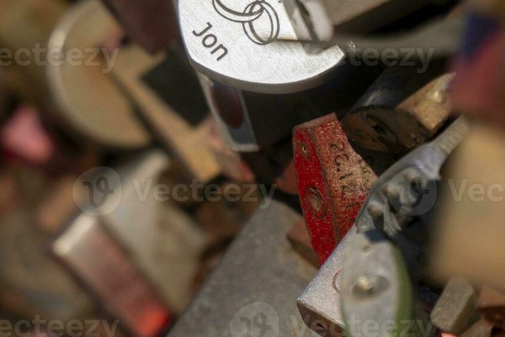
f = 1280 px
Please determine how far apart the red padlock at column 331, row 181 and the silver padlock at column 245, row 11 are. [cm] A rough figure will do. -> about 4cm
